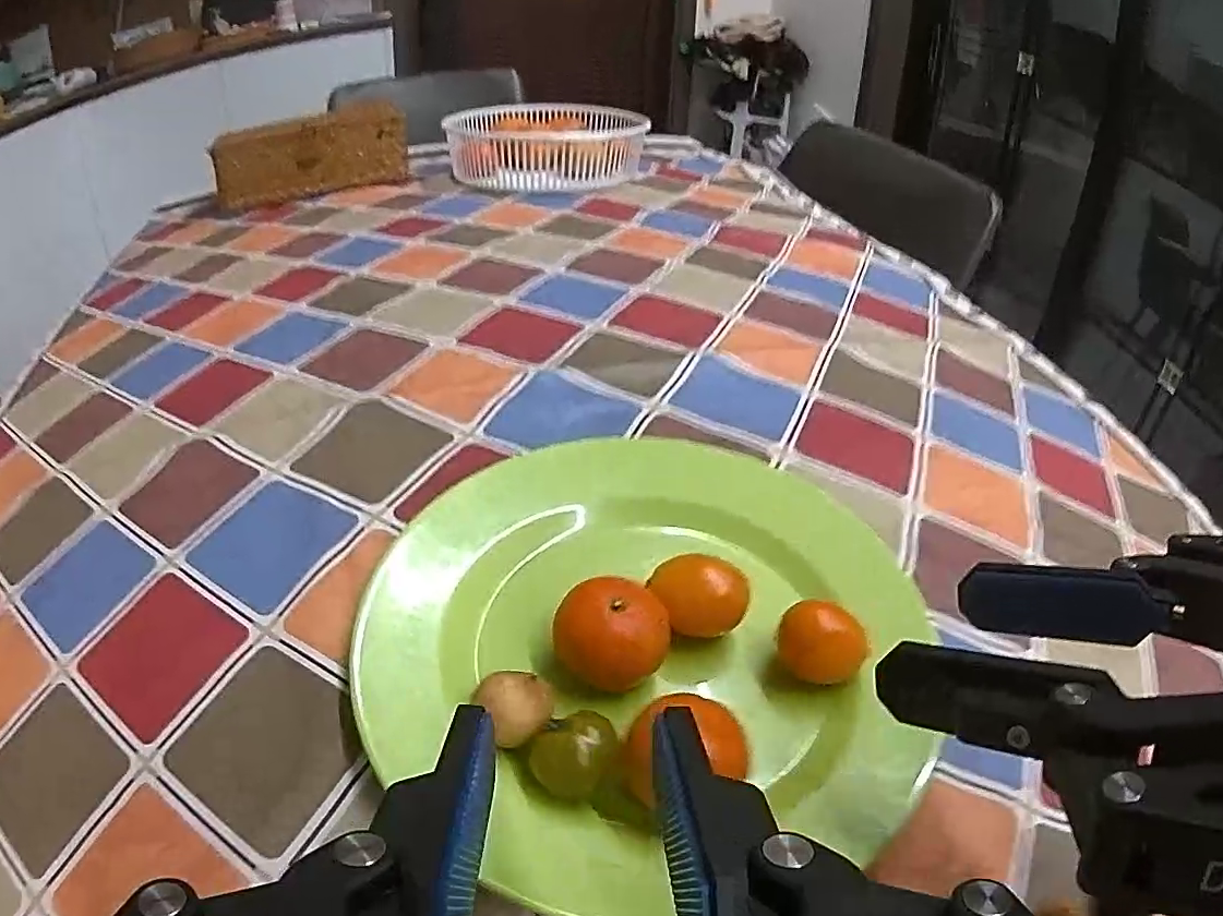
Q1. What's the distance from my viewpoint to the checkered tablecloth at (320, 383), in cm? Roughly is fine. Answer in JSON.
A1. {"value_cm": 39}

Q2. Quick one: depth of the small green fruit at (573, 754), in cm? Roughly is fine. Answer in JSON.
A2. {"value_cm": 19}

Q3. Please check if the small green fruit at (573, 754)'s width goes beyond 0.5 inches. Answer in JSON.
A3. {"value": true}

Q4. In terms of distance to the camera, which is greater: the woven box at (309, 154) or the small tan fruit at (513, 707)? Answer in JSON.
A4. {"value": "woven box"}

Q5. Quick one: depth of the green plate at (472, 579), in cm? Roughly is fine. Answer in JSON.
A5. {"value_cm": 26}

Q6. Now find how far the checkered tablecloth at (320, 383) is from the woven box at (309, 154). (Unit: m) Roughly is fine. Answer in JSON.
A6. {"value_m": 0.51}

